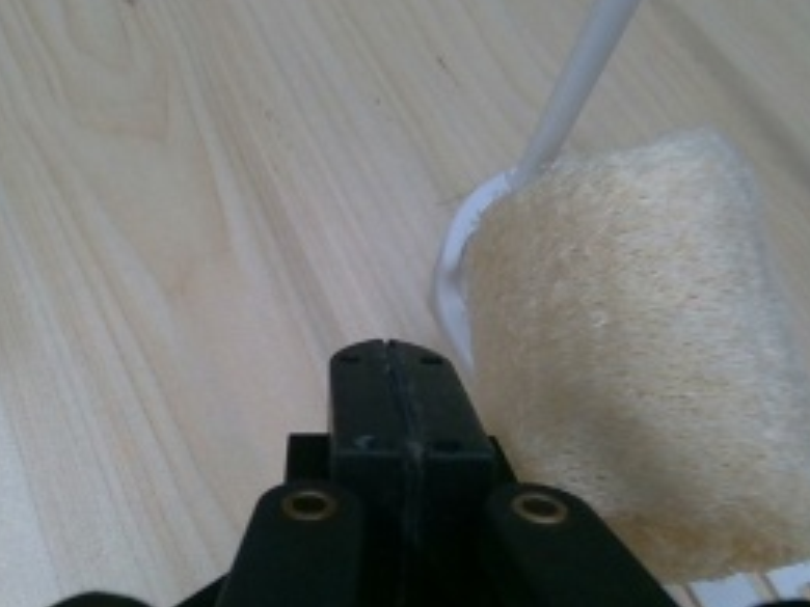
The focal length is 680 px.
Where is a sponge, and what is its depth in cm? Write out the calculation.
Pixel: (649, 409)
Endpoints: (574, 159), (706, 578)
Span in the image = √((706 − 574)² + (578 − 159)²) = 439 px
Real span ≈ 7.8 cm
Depth = focal length × real span / span in the image = 680 × 7.8 / 439 = 12.1 cm
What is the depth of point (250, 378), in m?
0.176
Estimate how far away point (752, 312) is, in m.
0.109
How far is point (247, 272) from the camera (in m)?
0.188
